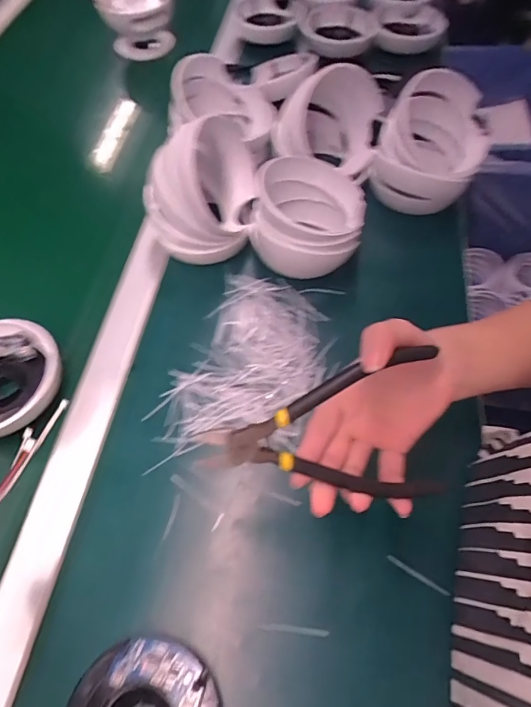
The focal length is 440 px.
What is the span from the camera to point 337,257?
0.463 meters

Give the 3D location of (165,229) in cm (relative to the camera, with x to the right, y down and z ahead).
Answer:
(-10.8, -13.3, 47.1)

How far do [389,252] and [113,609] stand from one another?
0.474 m

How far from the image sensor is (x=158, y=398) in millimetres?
425

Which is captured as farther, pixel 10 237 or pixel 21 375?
pixel 10 237

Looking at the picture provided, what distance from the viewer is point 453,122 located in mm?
588

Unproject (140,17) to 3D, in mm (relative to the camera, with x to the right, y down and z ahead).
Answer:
(-212, -570, 746)

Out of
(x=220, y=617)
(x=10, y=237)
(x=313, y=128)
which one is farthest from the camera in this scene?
(x=10, y=237)

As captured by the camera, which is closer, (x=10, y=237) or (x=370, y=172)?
(x=370, y=172)

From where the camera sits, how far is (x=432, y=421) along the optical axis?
1.001 feet

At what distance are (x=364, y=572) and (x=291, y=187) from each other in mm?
401

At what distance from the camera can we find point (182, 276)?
1.666 ft

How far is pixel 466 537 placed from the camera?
0.331 metres

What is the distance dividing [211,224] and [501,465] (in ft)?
1.116

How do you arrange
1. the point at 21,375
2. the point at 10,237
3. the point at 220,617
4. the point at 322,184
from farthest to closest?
the point at 10,237 > the point at 322,184 > the point at 21,375 > the point at 220,617

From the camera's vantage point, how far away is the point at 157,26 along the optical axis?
760 millimetres

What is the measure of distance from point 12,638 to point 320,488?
0.362m

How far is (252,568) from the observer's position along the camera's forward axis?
1.162 feet

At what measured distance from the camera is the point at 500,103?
1.279m

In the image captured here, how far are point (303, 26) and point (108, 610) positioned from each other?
0.930 metres

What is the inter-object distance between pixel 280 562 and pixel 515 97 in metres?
1.505

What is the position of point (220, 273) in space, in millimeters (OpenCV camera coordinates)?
(-51, -91, 505)

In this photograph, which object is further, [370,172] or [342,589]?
[370,172]
